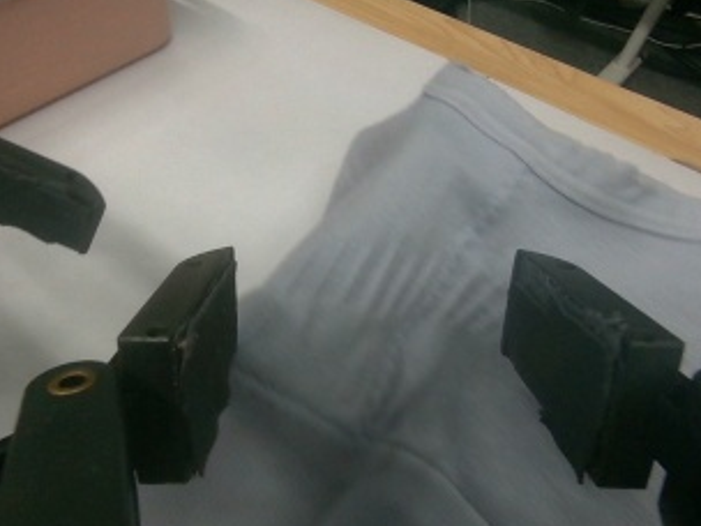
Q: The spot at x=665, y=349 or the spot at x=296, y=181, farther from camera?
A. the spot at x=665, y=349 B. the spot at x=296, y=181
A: B. the spot at x=296, y=181
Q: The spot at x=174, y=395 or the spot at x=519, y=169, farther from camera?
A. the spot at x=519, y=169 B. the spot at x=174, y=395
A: A. the spot at x=519, y=169
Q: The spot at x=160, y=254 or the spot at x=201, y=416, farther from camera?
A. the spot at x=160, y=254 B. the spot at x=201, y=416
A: A. the spot at x=160, y=254
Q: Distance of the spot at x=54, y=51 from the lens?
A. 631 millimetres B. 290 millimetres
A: B. 290 millimetres
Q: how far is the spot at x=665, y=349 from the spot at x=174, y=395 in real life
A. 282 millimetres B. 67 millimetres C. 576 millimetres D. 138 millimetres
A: B. 67 millimetres
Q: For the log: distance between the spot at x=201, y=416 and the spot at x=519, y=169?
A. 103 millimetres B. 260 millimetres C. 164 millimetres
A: B. 260 millimetres
